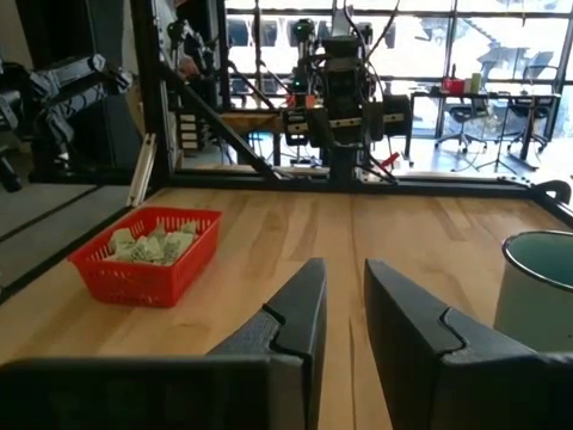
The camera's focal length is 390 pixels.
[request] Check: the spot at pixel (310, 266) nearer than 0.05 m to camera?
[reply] Nope.
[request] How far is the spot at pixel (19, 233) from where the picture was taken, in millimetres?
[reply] 2525 mm.
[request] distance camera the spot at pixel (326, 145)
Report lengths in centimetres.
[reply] 57.1 cm.
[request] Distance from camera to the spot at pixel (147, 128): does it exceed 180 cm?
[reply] Nope.
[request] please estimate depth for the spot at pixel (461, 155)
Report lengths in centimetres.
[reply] 381.8 cm.
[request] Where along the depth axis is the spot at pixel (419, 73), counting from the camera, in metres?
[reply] 3.901 m.
